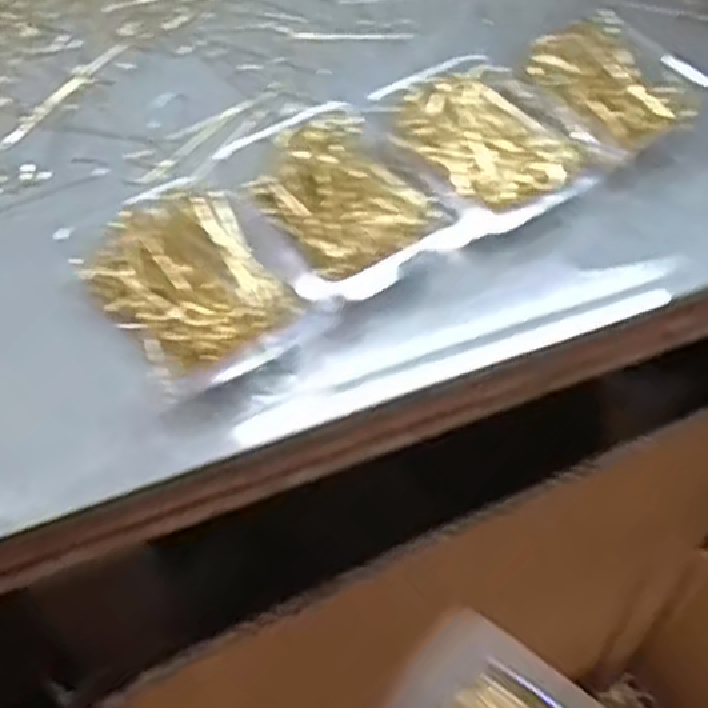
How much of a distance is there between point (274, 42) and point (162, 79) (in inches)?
2.12

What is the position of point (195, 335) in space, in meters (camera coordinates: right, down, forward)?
(-0.050, -0.006, 0.313)

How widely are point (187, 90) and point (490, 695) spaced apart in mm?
293

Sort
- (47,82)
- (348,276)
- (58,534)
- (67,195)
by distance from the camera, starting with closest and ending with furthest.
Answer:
1. (58,534)
2. (348,276)
3. (67,195)
4. (47,82)

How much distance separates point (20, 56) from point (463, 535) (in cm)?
27.4

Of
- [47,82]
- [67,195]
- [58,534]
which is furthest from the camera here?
[47,82]

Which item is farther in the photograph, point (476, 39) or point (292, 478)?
point (476, 39)

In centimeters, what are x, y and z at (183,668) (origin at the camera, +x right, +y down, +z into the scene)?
(-5.8, 10.7, 34.8)

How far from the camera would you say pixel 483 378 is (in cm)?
33.9

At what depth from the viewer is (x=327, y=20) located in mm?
451

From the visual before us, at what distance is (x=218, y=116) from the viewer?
0.410 meters

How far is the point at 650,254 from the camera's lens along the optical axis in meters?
0.379

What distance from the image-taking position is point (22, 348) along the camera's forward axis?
0.336m

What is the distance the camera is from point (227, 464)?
1.029 feet

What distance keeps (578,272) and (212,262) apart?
0.445ft

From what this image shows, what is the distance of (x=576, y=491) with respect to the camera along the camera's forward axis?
1.282ft

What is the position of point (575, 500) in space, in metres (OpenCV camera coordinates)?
(0.086, 0.057, 0.394)

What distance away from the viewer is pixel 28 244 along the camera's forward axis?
1.181 feet

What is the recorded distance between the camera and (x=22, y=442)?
31.4 cm

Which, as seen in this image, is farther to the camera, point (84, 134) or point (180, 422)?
point (84, 134)

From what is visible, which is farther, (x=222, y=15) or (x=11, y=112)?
(x=222, y=15)

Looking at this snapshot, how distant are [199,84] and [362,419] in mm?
183

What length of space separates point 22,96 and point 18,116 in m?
0.012
